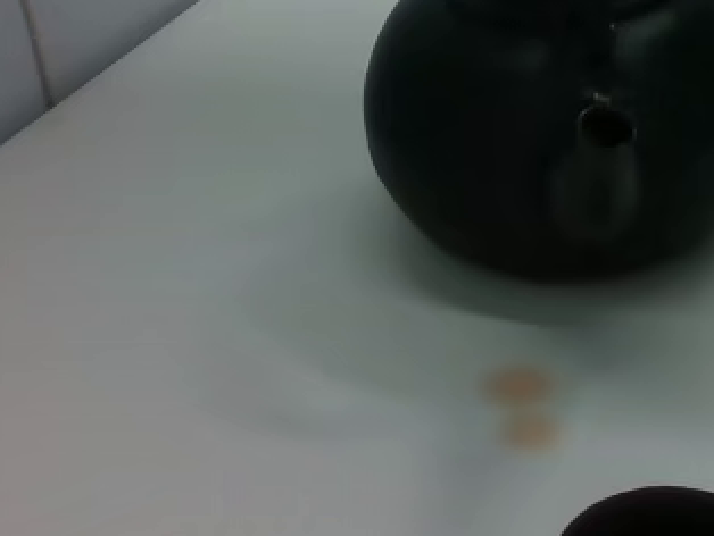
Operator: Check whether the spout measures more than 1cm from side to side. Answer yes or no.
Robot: yes
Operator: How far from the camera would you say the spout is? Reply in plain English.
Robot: About 37.7cm from the camera.
